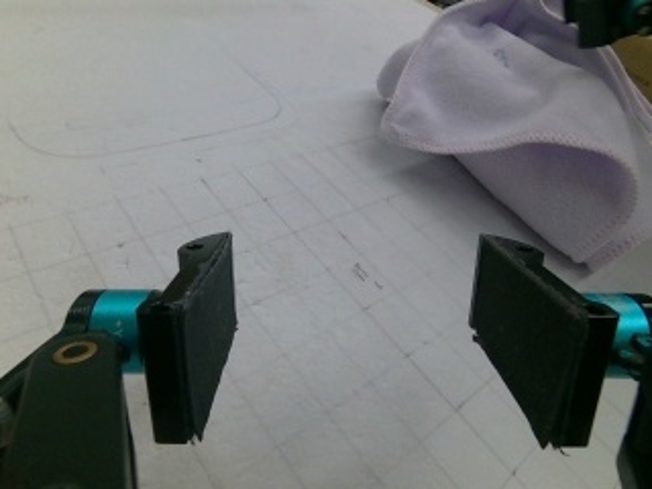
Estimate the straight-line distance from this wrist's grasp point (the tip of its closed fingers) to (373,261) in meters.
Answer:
0.08

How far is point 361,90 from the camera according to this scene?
1.043 feet

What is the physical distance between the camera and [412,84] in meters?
0.25

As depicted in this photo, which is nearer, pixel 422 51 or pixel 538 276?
pixel 538 276

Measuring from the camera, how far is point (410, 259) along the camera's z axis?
0.20m

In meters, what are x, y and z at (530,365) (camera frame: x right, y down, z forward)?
(0.038, 0.022, 0.083)

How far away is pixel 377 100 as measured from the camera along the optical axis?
0.31 m

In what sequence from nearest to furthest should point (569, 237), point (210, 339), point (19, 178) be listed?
point (210, 339)
point (19, 178)
point (569, 237)

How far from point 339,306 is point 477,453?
67 millimetres

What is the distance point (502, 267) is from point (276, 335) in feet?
0.28

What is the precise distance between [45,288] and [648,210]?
0.27 m

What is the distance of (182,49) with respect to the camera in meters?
0.29

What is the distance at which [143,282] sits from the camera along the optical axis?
0.15m

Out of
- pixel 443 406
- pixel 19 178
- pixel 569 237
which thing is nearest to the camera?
pixel 443 406

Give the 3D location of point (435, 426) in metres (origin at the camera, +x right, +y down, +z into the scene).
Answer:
(0.035, 0.059, 0.144)

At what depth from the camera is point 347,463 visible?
0.420 ft

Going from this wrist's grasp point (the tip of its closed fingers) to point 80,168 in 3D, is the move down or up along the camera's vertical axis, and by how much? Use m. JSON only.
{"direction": "up", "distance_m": 0.039}

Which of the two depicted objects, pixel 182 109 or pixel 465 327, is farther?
pixel 182 109

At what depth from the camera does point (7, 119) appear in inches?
7.81

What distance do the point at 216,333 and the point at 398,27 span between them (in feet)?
1.50

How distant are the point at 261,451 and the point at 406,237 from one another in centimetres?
12.0

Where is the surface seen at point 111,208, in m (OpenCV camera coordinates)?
(-0.087, -0.014, 0.175)

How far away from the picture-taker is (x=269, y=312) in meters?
0.16

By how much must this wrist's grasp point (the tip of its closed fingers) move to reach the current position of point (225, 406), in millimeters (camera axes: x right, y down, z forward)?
(-37, 42, 17)

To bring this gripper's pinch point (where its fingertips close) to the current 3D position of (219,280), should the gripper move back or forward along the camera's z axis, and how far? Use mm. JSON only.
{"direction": "back", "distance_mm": 25}

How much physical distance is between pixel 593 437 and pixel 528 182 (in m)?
0.13

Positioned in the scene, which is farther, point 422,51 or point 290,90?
point 290,90
